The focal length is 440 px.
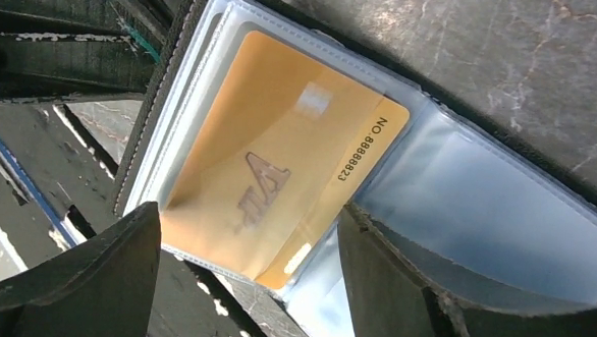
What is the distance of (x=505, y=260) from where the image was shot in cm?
13.0

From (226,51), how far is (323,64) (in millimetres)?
28

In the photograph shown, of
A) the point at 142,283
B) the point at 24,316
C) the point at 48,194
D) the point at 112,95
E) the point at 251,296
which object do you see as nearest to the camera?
the point at 24,316

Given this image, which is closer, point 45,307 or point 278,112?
point 45,307

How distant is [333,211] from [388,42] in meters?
0.057

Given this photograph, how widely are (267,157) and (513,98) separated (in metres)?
0.072

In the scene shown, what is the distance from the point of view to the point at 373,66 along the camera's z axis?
0.428 feet

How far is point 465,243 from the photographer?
0.441ft

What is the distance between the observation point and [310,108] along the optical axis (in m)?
0.133

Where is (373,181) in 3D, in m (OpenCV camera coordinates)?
(0.023, 0.004, 0.144)

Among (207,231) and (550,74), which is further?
(207,231)

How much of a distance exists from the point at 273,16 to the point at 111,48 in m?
0.056

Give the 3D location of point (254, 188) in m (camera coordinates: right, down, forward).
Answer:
(-0.015, 0.007, 0.145)

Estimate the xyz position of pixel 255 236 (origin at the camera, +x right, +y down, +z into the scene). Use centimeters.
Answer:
(-1.5, 2.4, 15.3)

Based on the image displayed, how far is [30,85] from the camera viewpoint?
13.8 cm

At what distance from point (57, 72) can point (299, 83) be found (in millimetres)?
82

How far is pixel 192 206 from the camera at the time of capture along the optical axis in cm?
14.8

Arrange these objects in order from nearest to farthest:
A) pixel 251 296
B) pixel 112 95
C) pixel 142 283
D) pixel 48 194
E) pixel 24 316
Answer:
pixel 24 316
pixel 142 283
pixel 112 95
pixel 251 296
pixel 48 194

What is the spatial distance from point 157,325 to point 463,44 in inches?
7.59

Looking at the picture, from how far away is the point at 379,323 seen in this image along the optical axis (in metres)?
0.104

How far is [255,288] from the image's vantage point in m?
0.187

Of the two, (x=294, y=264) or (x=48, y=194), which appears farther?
(x=48, y=194)

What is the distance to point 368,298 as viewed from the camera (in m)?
0.114
